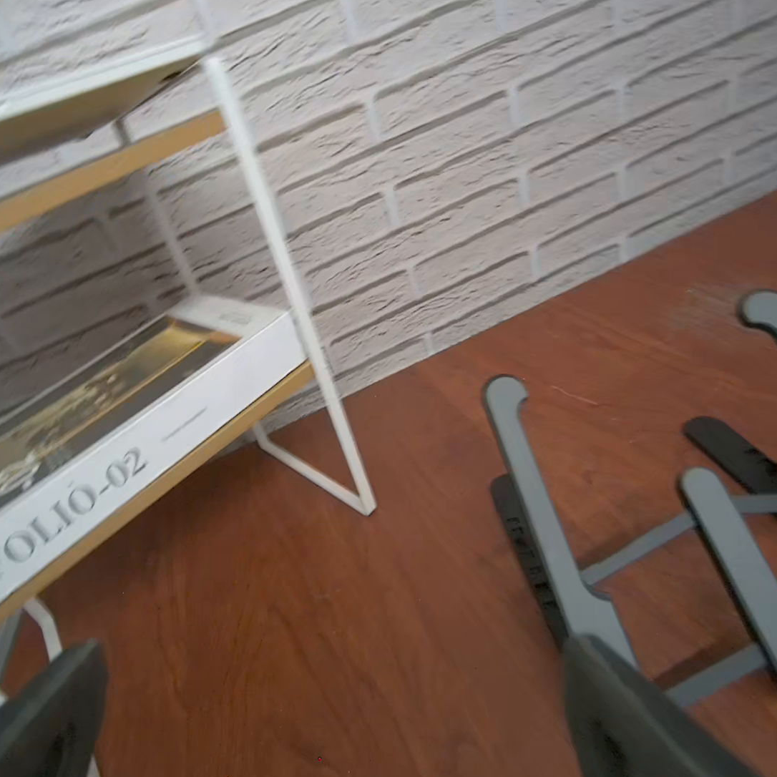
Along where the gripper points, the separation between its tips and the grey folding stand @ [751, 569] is 12 cm.
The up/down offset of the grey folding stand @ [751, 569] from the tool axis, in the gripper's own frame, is 11 cm down.
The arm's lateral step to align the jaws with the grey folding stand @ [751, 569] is 22 cm to the right.
